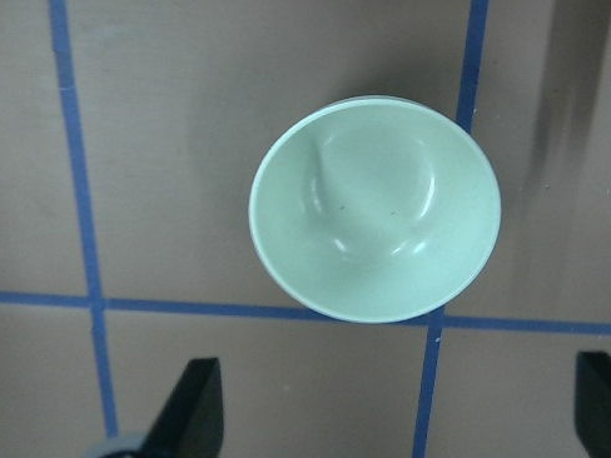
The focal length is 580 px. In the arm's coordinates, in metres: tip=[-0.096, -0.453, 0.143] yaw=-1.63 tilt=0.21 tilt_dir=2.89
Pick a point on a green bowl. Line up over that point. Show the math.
Green bowl: pixel (376, 194)
Where the gripper would land: (385, 173)
Error right in the image ≈ -0.005 m
Error up in the image ≈ -0.012 m
Image right, in the arm's axes = (cos(yaw), sin(yaw)) = (cos(-1.63), sin(-1.63)) = (-0.059, -0.998)
Image up, in the arm's axes = (-sin(yaw), cos(yaw)) = (0.998, -0.059)
Move = error right * image right + error up * image up = -0.005 * (-0.059, -0.998) + (-0.012) * (0.998, -0.059) = (-0.012, 0.006) m
Target = tip + move = (-0.096, -0.453) + (-0.012, 0.006) = (-0.108, -0.447) m
Distance to move = sqrt((-0.012)^2 + 0.006^2) = 0.013 m
Lined up to begin with (within 0.02 m)? 0.013 < 0.02, so yes
